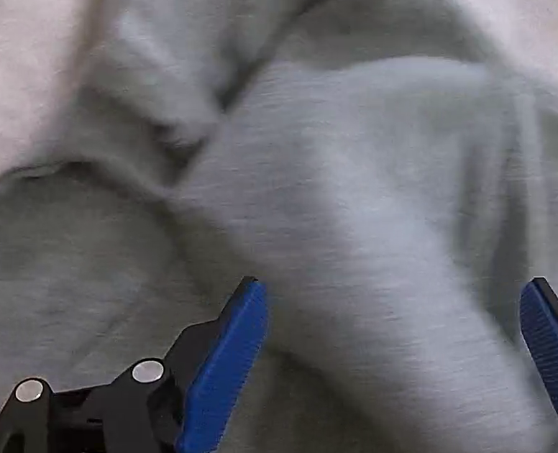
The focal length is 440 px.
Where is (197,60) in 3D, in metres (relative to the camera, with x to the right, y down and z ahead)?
(-0.045, -0.082, 0.213)

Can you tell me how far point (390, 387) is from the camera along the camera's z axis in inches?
6.66

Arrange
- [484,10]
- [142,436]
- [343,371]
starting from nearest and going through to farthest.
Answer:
[142,436] → [343,371] → [484,10]

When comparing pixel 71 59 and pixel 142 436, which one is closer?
pixel 142 436

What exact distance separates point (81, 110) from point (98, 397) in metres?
0.15

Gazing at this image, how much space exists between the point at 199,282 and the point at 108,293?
0.155ft

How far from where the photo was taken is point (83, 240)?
202 millimetres

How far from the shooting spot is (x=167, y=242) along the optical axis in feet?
0.70

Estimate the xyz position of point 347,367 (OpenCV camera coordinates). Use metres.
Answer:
(0.026, 0.059, 0.176)

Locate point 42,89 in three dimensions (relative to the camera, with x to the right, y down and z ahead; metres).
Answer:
(-0.125, -0.062, 0.195)

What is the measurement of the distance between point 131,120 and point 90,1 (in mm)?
77

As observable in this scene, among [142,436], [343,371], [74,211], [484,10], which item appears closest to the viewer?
[142,436]

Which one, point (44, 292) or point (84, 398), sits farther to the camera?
point (44, 292)

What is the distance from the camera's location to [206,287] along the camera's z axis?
0.21 metres

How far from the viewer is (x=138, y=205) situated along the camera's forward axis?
209mm

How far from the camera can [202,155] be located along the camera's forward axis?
0.633 feet

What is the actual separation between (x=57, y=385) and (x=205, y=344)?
153mm

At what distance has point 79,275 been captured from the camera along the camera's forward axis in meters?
0.20

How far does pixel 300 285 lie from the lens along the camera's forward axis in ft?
0.58

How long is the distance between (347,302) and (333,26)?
13.6 cm

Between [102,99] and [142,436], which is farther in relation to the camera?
[102,99]

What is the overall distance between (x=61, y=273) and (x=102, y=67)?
97mm

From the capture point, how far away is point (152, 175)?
0.20 m
